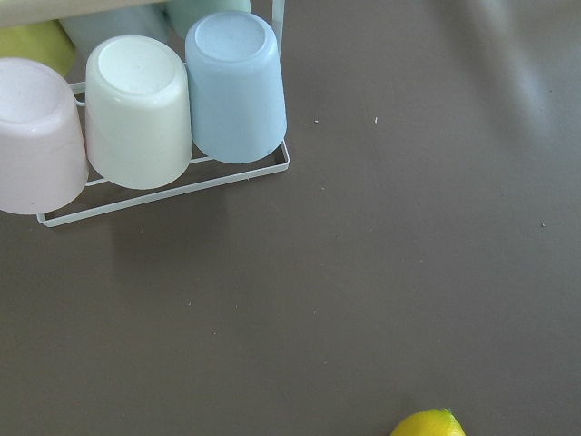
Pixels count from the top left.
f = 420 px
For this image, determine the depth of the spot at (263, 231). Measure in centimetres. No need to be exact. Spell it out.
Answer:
Thirty-nine centimetres.
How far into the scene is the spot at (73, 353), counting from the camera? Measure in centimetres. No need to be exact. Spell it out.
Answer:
Thirty-five centimetres.
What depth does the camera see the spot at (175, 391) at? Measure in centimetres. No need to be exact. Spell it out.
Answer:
Thirty-five centimetres.
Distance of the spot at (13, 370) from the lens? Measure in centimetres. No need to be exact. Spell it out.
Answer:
Thirty-four centimetres.
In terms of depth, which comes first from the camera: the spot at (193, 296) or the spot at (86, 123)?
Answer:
The spot at (86, 123).
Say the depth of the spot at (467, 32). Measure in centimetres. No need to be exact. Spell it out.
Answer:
Forty-nine centimetres.
